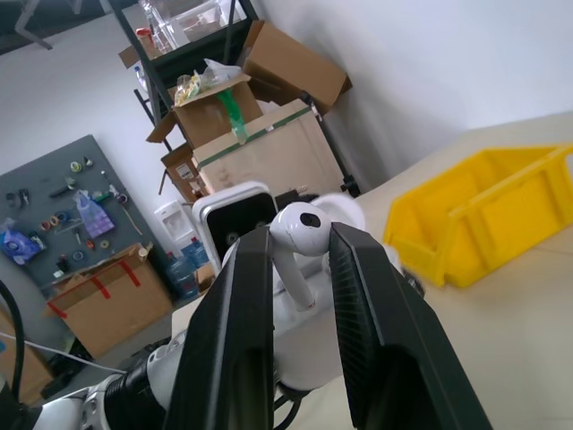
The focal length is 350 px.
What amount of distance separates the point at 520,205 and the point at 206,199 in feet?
1.019

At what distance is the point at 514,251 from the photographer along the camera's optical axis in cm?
34.8

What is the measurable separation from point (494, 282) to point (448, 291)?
43 millimetres

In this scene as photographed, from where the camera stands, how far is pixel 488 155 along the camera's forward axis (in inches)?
17.74

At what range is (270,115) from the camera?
45.33 inches

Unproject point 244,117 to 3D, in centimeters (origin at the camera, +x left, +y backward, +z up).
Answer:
(12.2, -116.8, 31.9)

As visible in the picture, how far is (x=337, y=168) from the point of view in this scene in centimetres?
123.9

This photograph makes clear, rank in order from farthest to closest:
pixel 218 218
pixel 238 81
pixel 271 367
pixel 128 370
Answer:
pixel 238 81
pixel 128 370
pixel 218 218
pixel 271 367

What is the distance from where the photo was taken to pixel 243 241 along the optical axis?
0.277 ft

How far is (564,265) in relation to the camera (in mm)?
315

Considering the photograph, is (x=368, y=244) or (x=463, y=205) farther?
(x=463, y=205)

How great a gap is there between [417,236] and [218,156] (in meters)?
0.798

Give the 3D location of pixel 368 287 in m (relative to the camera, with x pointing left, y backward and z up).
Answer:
(-0.017, -0.067, -0.014)

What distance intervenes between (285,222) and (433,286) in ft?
1.077

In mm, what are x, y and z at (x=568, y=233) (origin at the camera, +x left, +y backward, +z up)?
(-289, -349, -20)

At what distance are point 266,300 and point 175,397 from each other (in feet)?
0.071

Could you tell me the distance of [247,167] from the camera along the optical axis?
3.760 ft

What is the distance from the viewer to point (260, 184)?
0.693 ft

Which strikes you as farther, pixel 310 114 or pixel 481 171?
pixel 310 114

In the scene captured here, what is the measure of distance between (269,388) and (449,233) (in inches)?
12.35

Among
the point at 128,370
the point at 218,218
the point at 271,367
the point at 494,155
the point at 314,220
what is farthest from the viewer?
the point at 494,155

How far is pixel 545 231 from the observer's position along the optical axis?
354 mm

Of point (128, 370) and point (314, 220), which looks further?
point (128, 370)
